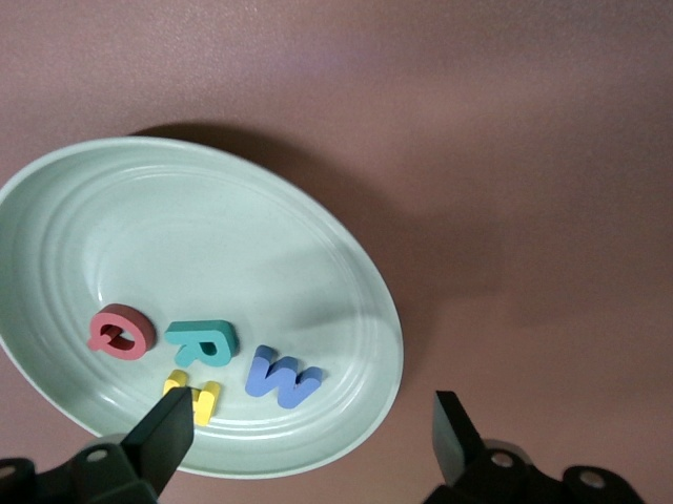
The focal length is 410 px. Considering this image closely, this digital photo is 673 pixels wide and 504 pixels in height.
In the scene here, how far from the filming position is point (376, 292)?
0.169 meters

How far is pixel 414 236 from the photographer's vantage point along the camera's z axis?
0.181 metres

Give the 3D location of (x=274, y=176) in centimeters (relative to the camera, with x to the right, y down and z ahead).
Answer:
(-2.3, -2.8, 14.3)

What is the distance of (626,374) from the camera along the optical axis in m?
0.209

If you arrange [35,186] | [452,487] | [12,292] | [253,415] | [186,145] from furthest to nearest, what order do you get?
[253,415], [12,292], [35,186], [186,145], [452,487]

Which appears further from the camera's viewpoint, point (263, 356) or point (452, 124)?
point (263, 356)

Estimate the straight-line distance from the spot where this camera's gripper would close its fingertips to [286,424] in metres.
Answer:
0.086

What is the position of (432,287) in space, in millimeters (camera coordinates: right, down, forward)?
(44, 15, 193)

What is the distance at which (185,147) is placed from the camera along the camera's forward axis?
14.1 centimetres

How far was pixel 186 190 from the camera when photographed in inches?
6.91

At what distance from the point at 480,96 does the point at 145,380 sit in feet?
0.756

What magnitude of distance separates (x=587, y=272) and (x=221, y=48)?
0.180 meters

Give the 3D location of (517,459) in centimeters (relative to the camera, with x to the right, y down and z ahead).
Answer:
(4.6, 5.2, 10.4)

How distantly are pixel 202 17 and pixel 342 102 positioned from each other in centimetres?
5.9

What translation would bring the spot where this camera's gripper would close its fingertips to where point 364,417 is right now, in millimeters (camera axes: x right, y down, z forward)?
(23, 20, 42)

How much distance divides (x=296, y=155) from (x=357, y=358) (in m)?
0.107

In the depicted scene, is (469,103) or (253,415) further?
(253,415)

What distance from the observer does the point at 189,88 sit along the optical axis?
0.159 m

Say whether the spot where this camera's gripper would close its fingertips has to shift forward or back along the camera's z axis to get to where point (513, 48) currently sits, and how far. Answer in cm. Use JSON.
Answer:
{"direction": "back", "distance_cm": 2.2}

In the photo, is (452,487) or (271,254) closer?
(452,487)

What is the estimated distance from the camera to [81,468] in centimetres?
9.9

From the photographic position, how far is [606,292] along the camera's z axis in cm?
18.6

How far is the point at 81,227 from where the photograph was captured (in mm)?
190

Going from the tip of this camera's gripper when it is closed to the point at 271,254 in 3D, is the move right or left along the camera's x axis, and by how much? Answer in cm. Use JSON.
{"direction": "left", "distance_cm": 2.1}

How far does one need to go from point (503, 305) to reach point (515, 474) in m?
0.106

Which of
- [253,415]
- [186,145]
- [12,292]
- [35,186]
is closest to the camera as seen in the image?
[186,145]

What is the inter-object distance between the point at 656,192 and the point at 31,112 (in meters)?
0.260
